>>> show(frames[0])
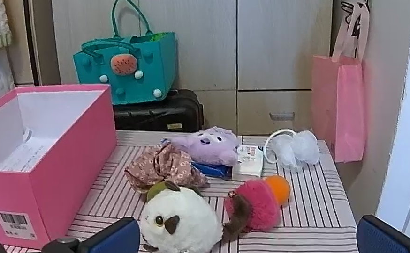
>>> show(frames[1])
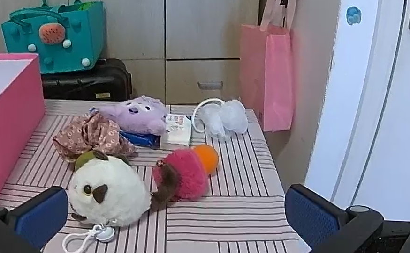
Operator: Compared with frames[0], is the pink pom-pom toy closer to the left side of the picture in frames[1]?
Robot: yes
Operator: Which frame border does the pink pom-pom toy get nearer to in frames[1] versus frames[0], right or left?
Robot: left
